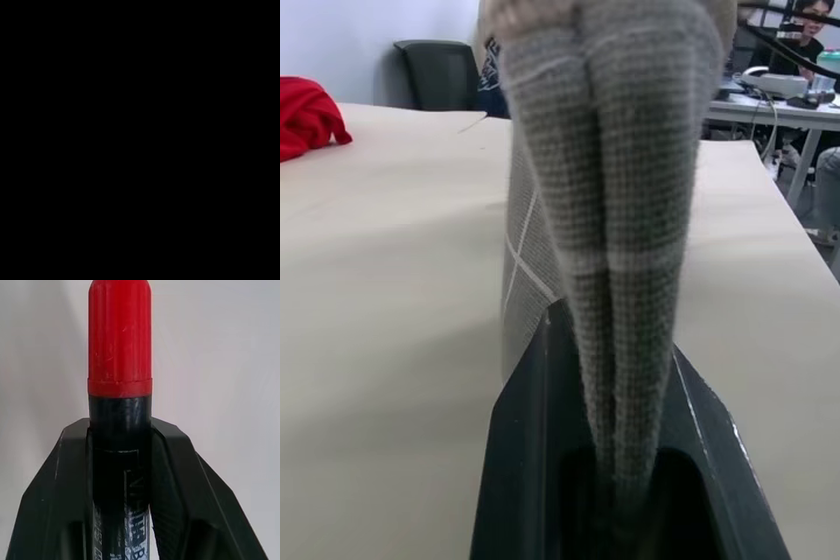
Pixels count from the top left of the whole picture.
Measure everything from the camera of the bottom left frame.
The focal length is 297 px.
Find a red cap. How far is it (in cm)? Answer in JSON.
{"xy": [120, 328], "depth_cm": 7.4}
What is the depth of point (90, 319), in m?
0.08
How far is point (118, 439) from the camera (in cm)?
7.9
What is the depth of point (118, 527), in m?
0.08
